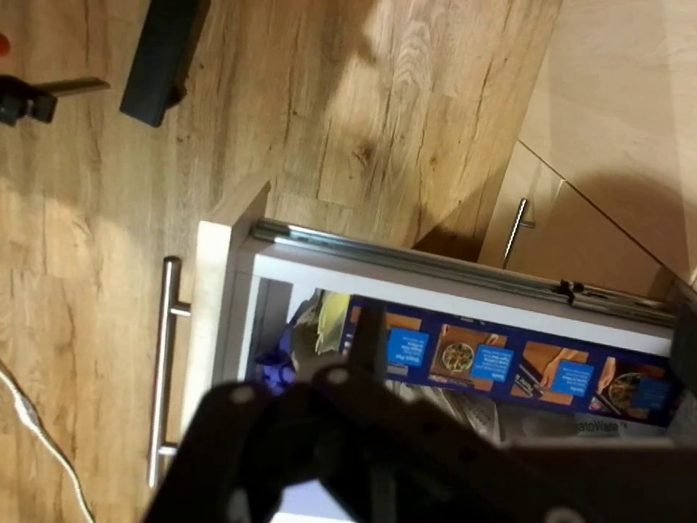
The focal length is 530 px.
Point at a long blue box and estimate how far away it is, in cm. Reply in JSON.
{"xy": [481, 359], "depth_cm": 39.3}
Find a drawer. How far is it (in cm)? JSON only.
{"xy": [205, 305], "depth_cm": 33.1}
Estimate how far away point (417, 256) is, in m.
0.42
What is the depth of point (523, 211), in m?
0.85
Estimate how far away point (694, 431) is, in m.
0.35
